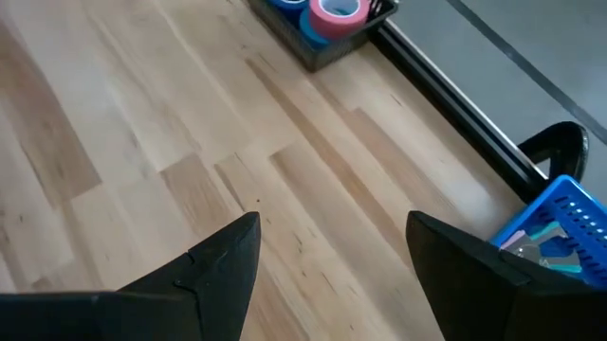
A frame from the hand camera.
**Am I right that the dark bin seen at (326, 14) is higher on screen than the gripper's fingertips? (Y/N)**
Y

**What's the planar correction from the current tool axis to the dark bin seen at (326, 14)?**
7 millimeters right, 94 millimeters up

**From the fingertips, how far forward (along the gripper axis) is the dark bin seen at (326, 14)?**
243 millimeters

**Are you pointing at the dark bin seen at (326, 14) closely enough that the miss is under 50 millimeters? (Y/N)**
N

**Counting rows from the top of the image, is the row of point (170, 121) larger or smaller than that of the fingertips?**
smaller

